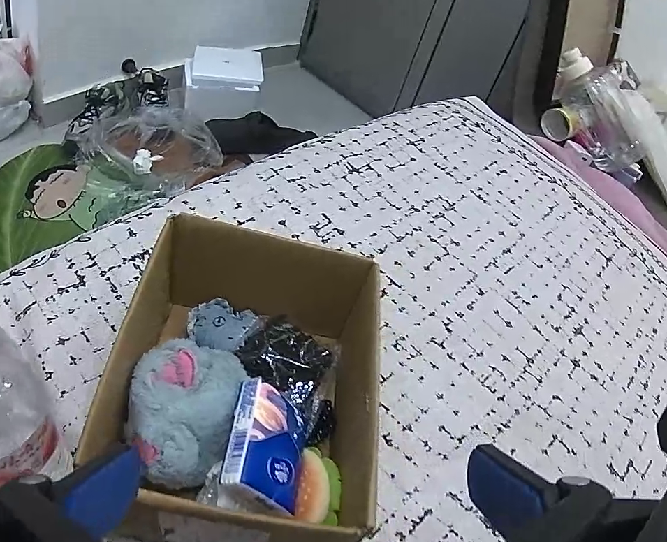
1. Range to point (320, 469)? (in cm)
Maybe 29.6 cm.
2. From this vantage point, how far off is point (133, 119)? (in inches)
It's 42.9 in away.
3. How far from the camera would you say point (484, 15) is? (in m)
Around 1.205 m.
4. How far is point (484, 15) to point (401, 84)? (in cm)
About 36.1 cm.
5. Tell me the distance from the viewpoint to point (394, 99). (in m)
1.536 m, roughly.
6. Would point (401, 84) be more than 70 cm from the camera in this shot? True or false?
True
